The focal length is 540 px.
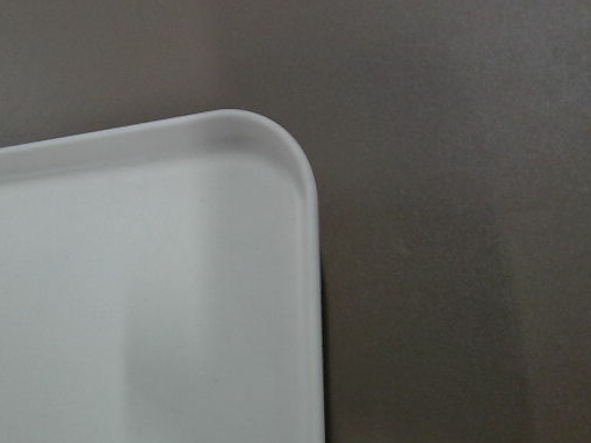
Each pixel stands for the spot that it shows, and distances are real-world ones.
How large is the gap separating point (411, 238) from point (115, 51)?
17.0 cm

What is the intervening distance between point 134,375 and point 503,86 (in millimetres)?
174

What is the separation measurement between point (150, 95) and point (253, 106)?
54mm

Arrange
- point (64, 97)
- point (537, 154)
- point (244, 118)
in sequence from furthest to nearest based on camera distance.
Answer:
1. point (64, 97)
2. point (244, 118)
3. point (537, 154)

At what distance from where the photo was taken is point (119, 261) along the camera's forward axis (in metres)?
0.221

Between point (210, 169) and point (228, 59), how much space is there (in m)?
0.053

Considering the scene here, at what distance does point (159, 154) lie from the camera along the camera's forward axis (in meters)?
0.225

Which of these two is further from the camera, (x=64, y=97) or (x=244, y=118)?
(x=64, y=97)

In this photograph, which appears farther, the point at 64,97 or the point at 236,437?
the point at 64,97

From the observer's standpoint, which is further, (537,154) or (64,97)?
(64,97)

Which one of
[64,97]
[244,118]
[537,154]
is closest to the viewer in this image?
[537,154]

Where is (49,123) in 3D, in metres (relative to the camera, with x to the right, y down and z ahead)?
(-0.123, -0.049, 0.264)

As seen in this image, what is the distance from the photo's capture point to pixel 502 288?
0.585 feet

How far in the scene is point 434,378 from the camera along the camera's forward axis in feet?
0.587

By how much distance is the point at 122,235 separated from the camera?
0.731ft

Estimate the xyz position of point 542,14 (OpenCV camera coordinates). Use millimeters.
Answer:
(86, -72, 192)

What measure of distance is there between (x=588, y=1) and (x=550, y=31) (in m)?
0.015

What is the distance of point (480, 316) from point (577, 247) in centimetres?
3.7

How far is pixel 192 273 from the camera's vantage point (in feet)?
0.688

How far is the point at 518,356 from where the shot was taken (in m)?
0.172

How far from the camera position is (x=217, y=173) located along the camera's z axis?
216 mm

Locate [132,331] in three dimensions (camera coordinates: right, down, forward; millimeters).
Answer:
(-65, 44, 212)

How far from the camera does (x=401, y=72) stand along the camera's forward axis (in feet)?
0.676
